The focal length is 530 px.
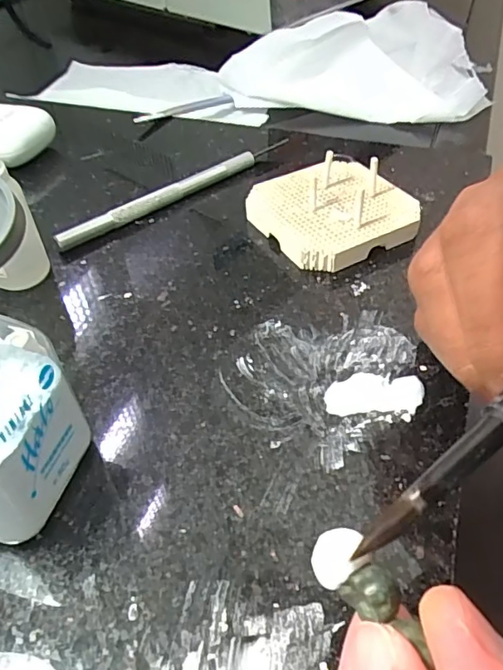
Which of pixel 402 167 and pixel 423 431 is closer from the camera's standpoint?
pixel 423 431

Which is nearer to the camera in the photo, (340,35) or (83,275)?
(83,275)

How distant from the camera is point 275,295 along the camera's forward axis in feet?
0.700

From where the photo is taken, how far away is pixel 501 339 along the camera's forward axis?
116 mm

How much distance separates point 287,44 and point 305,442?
0.316m

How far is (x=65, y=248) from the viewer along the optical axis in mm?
237

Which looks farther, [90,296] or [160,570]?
[90,296]

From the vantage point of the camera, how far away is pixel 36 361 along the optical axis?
0.144 meters

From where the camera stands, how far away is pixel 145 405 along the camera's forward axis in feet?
0.581

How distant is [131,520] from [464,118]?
34.0 centimetres

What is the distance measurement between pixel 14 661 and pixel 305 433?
9.7 cm

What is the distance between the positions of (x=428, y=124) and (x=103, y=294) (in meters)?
0.265

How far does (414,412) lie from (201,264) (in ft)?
0.362

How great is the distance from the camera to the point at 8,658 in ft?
0.412

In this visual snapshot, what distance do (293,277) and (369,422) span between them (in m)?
0.077

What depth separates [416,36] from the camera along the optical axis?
1.269 feet

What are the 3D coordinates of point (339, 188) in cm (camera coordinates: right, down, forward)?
(4.2, -7.0, 25.0)

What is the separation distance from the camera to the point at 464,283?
0.122 metres

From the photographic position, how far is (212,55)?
1.720 ft

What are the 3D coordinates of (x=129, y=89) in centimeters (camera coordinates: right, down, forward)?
(-9.5, -19.1, 40.9)

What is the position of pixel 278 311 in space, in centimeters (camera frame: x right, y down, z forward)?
(1.1, -0.9, 20.7)

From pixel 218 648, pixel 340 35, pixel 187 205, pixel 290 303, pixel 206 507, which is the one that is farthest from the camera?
pixel 340 35

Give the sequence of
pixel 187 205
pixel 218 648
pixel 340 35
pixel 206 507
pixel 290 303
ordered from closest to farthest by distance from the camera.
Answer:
pixel 218 648 → pixel 206 507 → pixel 290 303 → pixel 187 205 → pixel 340 35
